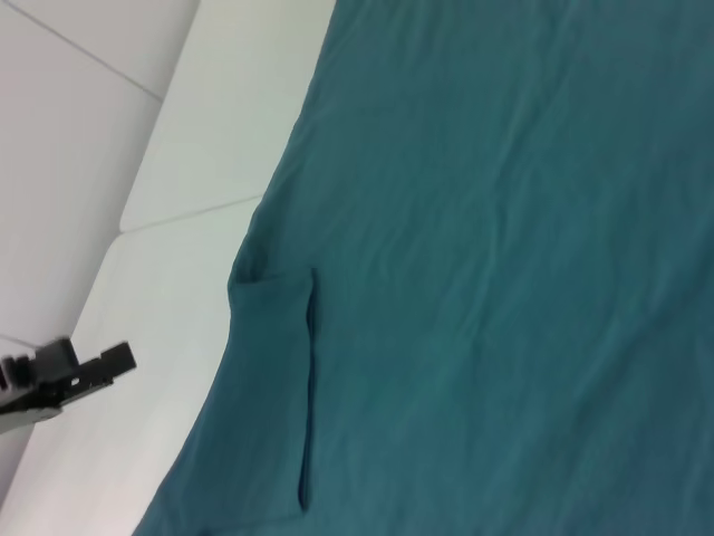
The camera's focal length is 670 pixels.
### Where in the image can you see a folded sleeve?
(273, 380)

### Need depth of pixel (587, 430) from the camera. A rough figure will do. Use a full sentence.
The range from the camera to pixel (587, 430) is 32 centimeters.

